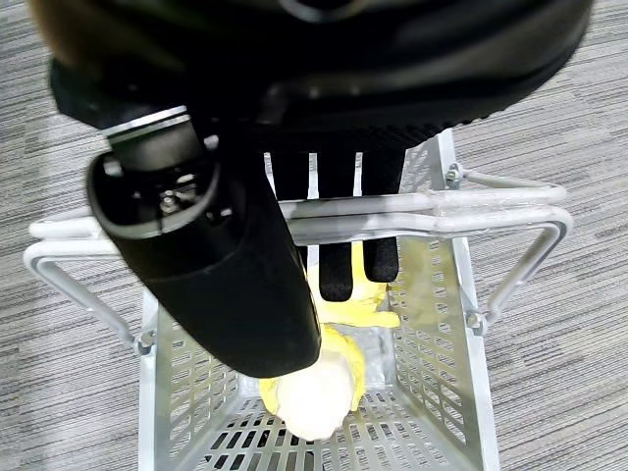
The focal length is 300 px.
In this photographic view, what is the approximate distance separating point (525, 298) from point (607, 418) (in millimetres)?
251

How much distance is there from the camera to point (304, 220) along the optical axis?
0.109 metres

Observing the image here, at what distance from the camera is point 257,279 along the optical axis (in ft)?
0.228

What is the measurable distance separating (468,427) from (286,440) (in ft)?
0.552

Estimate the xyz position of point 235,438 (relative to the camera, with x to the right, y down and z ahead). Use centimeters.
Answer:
(-7.5, 18.7, 28.8)

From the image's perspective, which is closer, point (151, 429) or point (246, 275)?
point (246, 275)

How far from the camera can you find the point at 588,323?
1.975ft

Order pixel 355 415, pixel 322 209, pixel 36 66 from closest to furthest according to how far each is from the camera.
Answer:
pixel 322 209
pixel 355 415
pixel 36 66

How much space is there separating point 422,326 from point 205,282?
0.301 meters

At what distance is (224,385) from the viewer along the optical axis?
325 mm

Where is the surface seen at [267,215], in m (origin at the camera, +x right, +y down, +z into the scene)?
(-0.011, -0.007, 0.069)

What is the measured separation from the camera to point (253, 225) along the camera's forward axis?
0.065m

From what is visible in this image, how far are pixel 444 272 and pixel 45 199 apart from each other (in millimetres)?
921

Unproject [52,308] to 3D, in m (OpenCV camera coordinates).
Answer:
(-0.564, 0.137, 0.641)

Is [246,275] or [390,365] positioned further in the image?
[390,365]

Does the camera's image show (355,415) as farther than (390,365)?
No

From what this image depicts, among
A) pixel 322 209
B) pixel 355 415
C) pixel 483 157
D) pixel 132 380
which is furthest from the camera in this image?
pixel 483 157

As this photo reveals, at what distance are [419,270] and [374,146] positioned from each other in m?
0.260

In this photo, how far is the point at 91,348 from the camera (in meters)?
0.612

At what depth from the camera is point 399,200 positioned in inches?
4.44

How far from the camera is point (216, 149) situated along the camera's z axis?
59mm

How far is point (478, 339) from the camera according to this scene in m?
0.242

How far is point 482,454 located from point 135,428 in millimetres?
601
